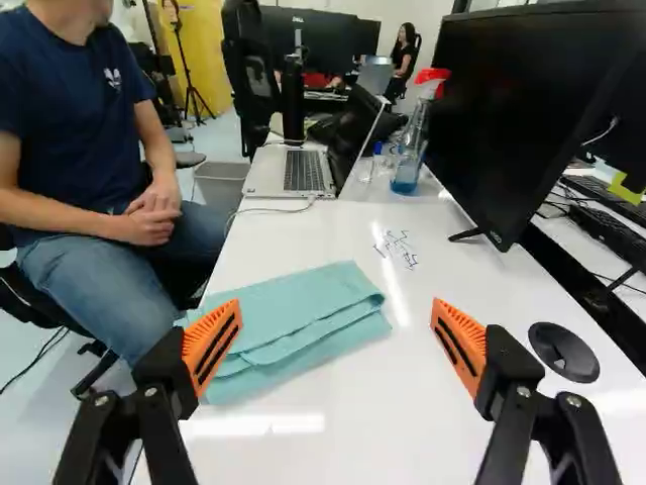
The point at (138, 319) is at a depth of 43.9 cm.
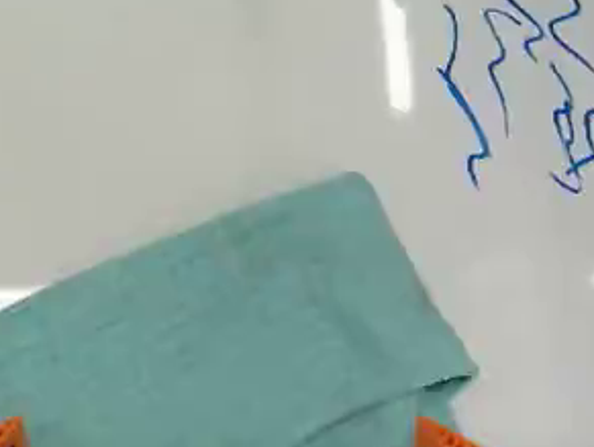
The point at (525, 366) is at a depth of 23.1 cm.
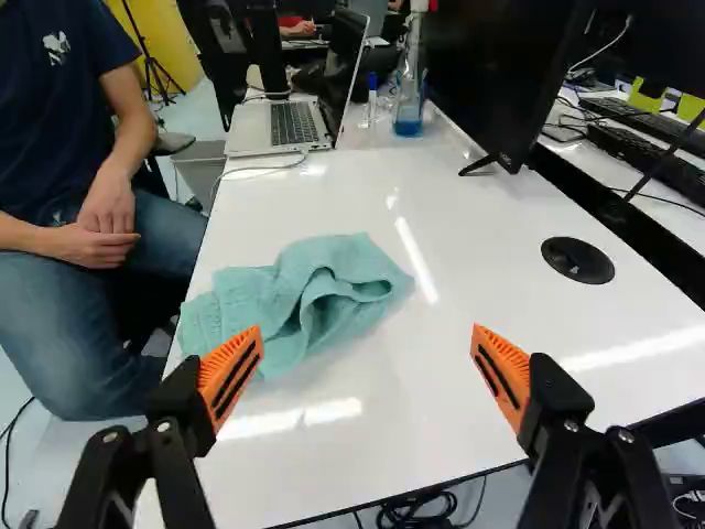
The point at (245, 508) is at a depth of 18.1 cm.
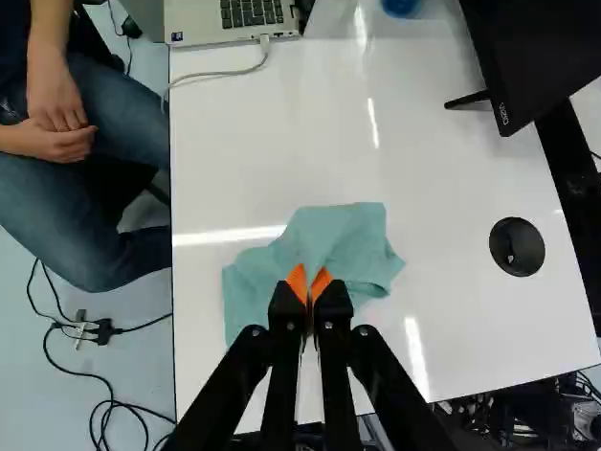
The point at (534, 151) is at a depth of 36.2 cm.
